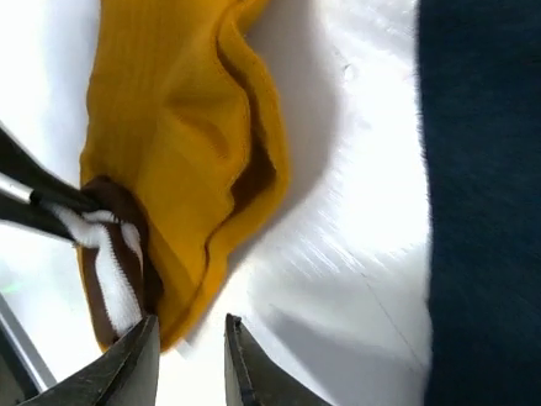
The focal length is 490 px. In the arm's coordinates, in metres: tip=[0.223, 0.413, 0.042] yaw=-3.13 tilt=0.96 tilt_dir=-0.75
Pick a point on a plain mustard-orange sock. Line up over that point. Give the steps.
Plain mustard-orange sock: pixel (185, 119)
Spot straight below the gripper: (248, 309)
Error right in the picture ≈ -0.011 m
Error up in the picture ≈ 0.062 m
Picture right, in the arm's axes = (cos(yaw), sin(yaw)) = (cos(-3.13), sin(-3.13)) = (-1.000, -0.012)
Picture up, in the arm's axes = (-sin(yaw), cos(yaw)) = (0.012, -1.000)
Move = error right * picture right + error up * picture up = -0.011 * (-1.000, -0.012) + 0.062 * (0.012, -1.000) = (0.012, -0.062) m
New position = tip + move = (0.223, 0.413) + (0.012, -0.062) = (0.235, 0.351) m
Distance to move = sqrt(0.012^2 + (-0.062)^2) = 0.063 m
Lined up already (within 0.02 m)? 0.063 >= 0.02, so no
